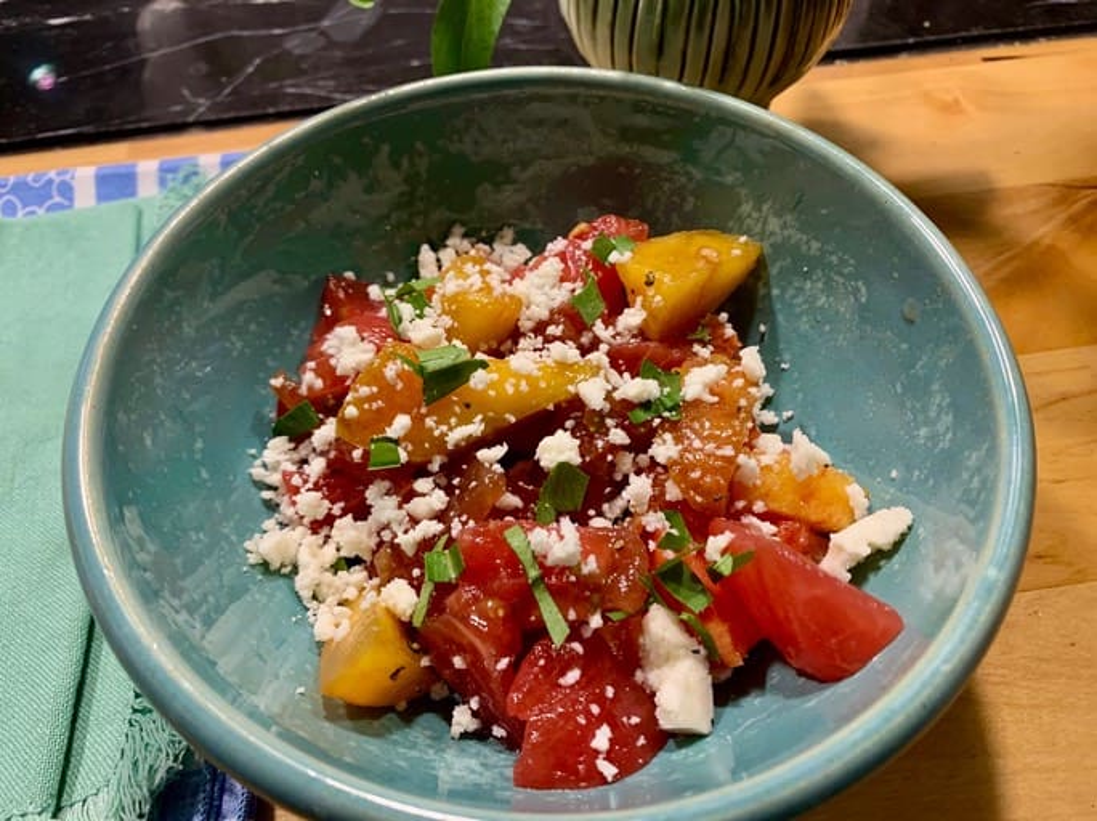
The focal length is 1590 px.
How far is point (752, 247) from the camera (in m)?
0.334
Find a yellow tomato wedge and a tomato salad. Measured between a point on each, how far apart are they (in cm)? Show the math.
Yellow tomato wedge: at (454, 408), depth ≈ 29.9 cm
Tomato salad: at (560, 499), depth ≈ 29.8 cm
Difference across the image ≈ 2.6 cm
Depth difference = 29.9 − 29.8 = 0.1 cm
Straight-line distance = √(difference across the image² + depth difference²) = √(2.6² + 0.1²) = 2.6 cm
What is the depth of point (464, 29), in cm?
36.5
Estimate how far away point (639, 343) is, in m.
0.318
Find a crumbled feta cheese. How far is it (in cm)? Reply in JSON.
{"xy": [676, 674], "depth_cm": 27.7}
